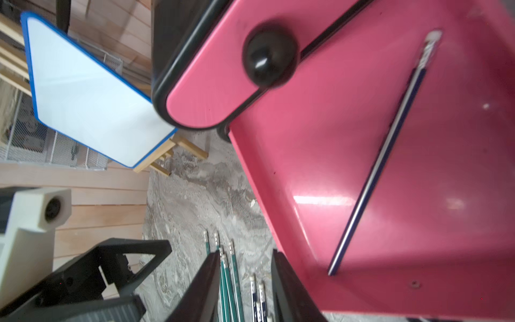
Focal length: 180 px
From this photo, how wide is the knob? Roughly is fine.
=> 1 inch
